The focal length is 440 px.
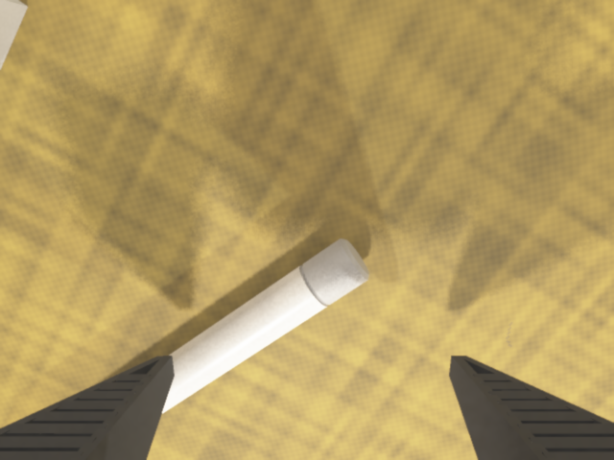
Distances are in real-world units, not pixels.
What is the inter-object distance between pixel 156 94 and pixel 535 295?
11.3 cm

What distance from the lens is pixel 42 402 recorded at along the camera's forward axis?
5.28 inches

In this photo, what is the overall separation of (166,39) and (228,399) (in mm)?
101

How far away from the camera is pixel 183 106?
107mm

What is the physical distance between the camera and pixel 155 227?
11.6cm

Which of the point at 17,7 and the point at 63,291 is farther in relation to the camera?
the point at 63,291

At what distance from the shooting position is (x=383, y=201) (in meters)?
0.113

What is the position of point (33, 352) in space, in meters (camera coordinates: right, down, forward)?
(-0.080, 0.036, 0.129)

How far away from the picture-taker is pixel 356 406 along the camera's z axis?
13.3 centimetres

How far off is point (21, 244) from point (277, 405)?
8.5cm

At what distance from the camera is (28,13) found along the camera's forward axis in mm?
100

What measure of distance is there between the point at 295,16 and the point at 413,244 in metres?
0.063

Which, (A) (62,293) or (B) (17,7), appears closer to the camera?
(B) (17,7)

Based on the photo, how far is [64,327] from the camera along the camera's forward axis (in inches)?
4.95

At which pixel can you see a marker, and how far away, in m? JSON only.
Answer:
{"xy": [266, 318], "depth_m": 0.110}

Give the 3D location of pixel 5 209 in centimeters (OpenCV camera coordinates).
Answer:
(-7.9, -0.5, 11.5)

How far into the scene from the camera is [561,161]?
0.110 metres
